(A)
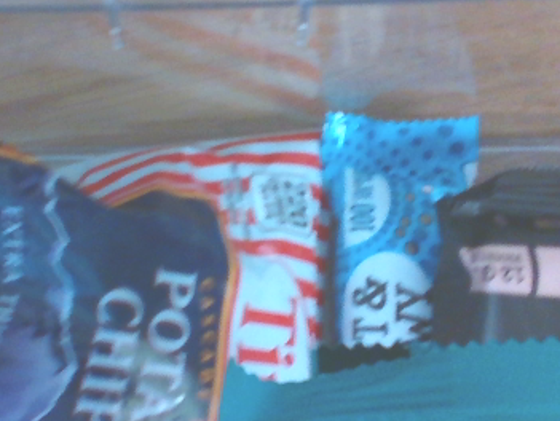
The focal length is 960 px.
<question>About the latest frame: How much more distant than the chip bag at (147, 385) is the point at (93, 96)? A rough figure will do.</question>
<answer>about 3 in</answer>
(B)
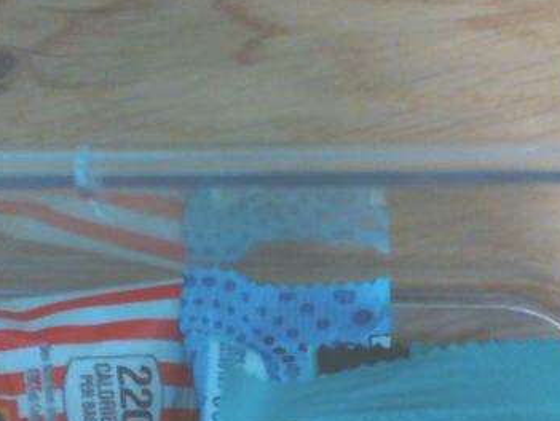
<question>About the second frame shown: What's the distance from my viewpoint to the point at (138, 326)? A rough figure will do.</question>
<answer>about 8 in</answer>
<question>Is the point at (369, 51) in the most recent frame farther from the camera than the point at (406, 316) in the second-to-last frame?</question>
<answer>no</answer>
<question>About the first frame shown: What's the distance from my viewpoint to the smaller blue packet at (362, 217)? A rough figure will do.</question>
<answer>about 10 in</answer>
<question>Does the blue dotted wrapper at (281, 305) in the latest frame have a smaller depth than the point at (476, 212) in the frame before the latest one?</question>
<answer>yes</answer>
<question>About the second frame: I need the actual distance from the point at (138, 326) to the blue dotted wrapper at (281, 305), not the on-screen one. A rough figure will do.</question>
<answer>about 1 in</answer>
